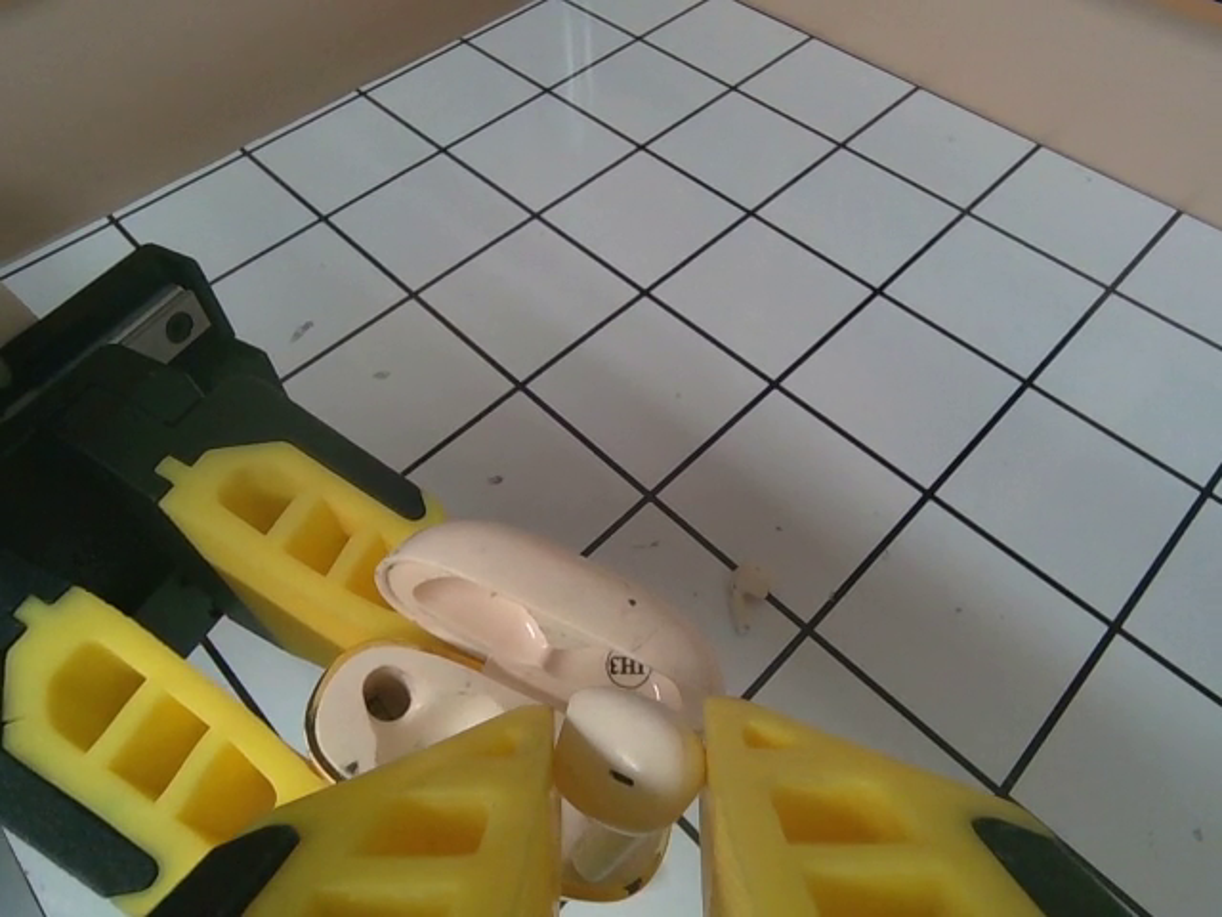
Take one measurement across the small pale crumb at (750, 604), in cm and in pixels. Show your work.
Physical size ~ 3.0 cm
Edge pixels: (750, 564), (750, 629)
Size in pixels = 629 - 564 = 65 px
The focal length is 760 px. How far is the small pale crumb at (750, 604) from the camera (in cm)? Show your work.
Distance from the camera = focal length * physical size / size in pixels = 760 * 3.0 / 65 = 35.1 cm
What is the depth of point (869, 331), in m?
0.439
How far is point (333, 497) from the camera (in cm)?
12.1
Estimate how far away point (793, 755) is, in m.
0.074
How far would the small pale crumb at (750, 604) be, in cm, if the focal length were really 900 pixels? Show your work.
Distance from the camera = focal length * physical size / size in pixels = 900 * 3.0 / 65 = 41.5 cm
